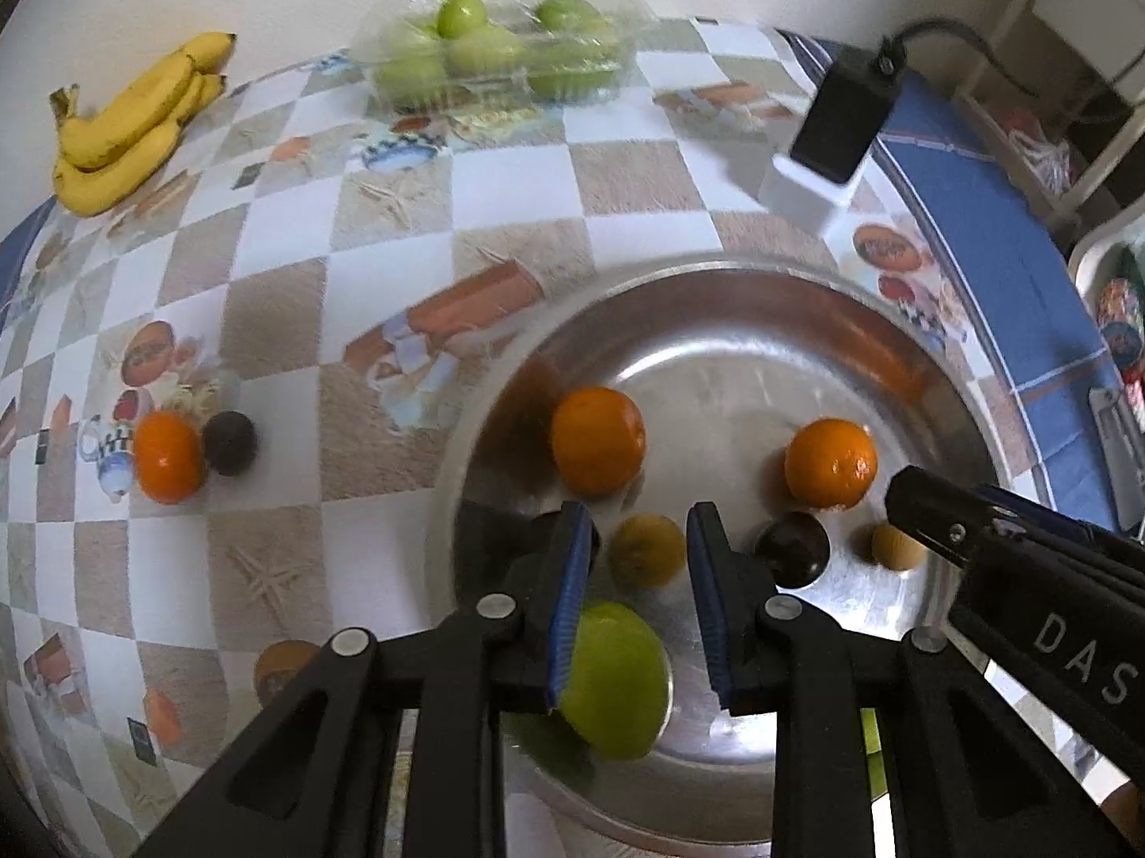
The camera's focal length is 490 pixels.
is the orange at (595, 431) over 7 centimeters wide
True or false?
False
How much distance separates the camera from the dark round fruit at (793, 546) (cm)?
~16.0 centimeters
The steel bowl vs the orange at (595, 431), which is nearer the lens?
The orange
